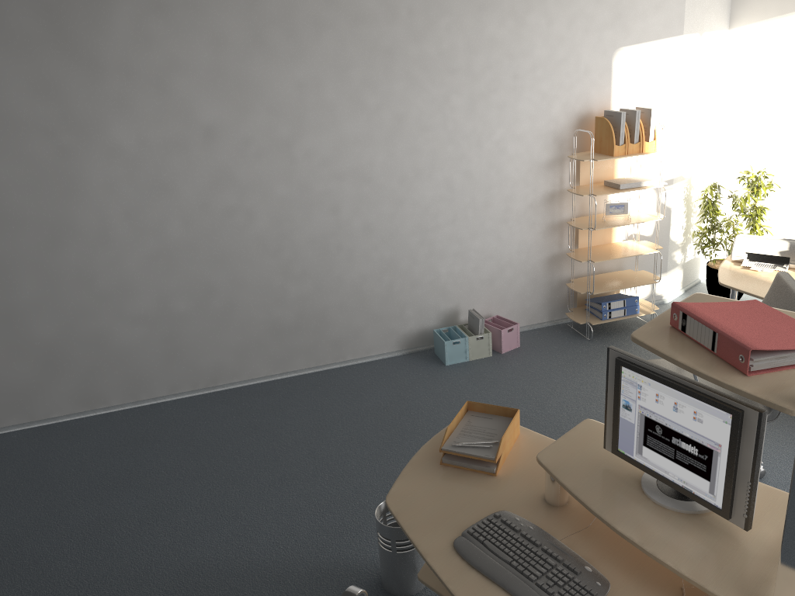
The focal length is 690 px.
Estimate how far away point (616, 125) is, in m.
4.926
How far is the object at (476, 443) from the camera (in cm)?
262.5
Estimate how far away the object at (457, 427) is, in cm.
269.4
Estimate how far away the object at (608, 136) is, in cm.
494.9
